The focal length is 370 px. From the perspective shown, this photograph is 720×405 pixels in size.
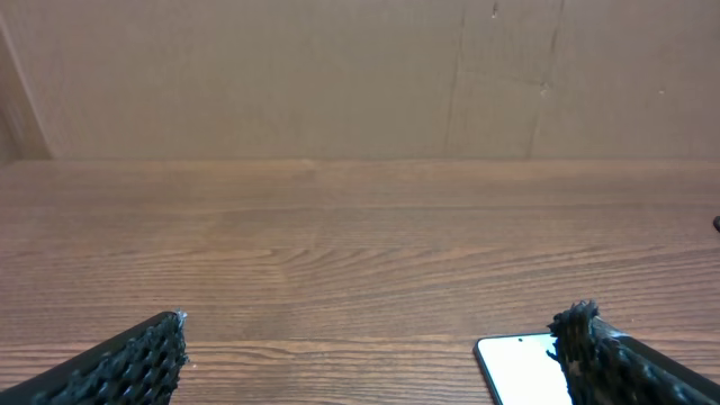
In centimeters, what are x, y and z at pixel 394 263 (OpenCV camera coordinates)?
(3.5, 6.3, 38.4)

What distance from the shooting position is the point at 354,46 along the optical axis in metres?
0.55

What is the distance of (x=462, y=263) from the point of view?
385mm

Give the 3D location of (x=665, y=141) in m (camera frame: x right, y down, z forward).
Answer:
(0.527, -0.108, 0.626)

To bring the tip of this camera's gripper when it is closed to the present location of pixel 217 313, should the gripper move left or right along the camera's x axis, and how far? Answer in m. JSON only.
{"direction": "left", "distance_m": 0.126}

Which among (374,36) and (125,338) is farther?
(374,36)

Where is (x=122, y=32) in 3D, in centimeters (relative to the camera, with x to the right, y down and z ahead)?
(-35.0, -25.1, 52.9)

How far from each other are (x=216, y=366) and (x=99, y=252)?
22.3cm

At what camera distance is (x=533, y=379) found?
26.5 cm

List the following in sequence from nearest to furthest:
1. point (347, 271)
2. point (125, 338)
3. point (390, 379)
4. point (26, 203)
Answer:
point (125, 338) → point (390, 379) → point (347, 271) → point (26, 203)

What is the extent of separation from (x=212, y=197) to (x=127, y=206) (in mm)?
107

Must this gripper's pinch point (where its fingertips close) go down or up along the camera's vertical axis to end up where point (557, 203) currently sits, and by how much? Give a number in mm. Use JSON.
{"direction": "up", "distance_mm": 34}

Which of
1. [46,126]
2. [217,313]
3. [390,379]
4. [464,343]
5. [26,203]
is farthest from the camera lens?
[46,126]

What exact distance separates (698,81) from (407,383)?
679 millimetres

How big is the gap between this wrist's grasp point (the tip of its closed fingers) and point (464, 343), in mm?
233

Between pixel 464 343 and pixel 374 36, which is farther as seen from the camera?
pixel 374 36

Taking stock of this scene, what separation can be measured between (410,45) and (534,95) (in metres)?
0.22

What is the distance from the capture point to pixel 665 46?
555 mm

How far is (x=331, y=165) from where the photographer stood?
0.60 m

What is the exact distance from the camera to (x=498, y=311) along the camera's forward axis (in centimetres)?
32.8

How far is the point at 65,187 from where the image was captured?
1.739 feet

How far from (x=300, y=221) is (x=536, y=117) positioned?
0.42m

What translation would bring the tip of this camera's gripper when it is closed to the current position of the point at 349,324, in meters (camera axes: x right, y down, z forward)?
(-0.009, 0.070, 0.219)

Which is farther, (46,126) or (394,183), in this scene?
(46,126)

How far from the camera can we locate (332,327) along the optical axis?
0.31 m

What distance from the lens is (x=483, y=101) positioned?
0.59 meters

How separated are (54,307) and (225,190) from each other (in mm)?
240
